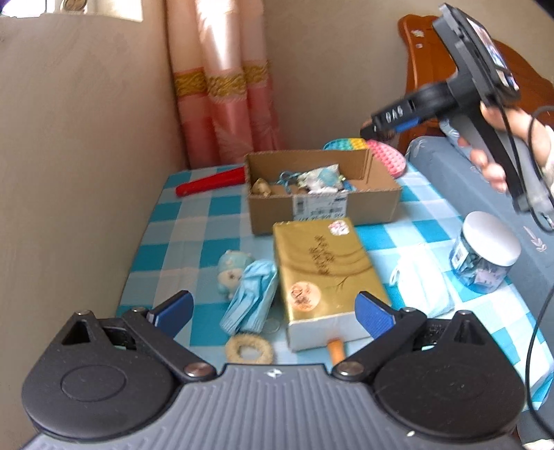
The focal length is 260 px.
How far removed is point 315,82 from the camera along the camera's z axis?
1031 mm

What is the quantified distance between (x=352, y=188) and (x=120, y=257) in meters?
0.378

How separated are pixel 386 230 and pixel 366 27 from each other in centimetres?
107.1

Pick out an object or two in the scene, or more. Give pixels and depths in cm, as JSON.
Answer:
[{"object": "cream scrunchie", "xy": [248, 350], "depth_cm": 24.6}, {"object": "white lid", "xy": [485, 253], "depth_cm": 23.9}, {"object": "box", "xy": [364, 204], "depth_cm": 35.4}, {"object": "red fan", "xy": [211, 180], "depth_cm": 48.5}, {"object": "small blue plush toy", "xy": [234, 272], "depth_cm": 27.7}, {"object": "white mask", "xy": [421, 280], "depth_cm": 26.1}]

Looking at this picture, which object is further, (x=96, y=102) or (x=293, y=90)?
(x=293, y=90)

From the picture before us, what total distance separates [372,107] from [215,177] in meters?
1.013

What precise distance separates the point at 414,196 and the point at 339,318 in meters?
0.355

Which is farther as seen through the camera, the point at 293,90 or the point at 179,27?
the point at 293,90

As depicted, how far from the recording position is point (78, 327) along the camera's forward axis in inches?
2.94

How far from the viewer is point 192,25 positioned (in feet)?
1.447

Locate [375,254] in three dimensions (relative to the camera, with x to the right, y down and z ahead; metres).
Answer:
(0.141, 0.030, 0.338)

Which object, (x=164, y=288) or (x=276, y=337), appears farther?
(x=164, y=288)

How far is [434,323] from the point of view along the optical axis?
0.080 m

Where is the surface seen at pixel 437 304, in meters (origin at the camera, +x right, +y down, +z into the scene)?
(0.187, 0.083, 0.244)

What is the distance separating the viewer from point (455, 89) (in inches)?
5.83

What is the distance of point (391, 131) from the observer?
207 mm

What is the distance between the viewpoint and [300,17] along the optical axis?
2.680 ft

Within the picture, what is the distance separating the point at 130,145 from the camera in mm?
356
